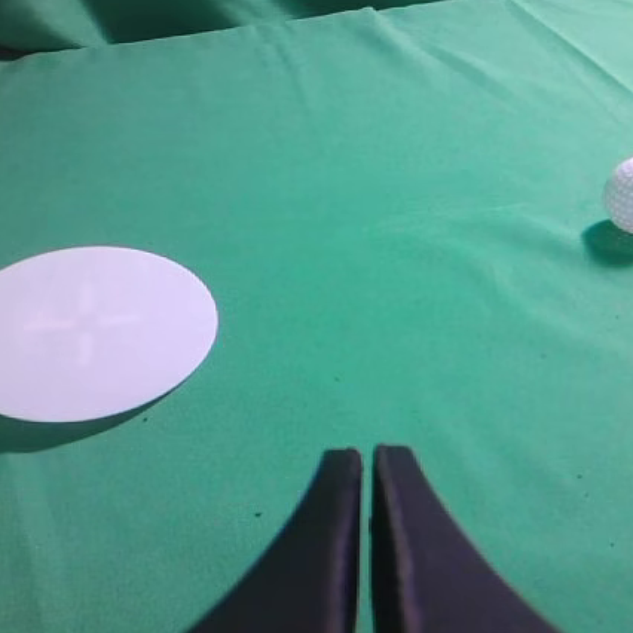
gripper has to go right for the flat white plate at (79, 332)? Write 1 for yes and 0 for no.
0
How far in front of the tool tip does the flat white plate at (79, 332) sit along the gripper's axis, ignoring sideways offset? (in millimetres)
208 mm
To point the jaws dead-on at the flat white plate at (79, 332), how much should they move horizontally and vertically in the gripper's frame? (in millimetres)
left: 131 mm, down: 57 mm
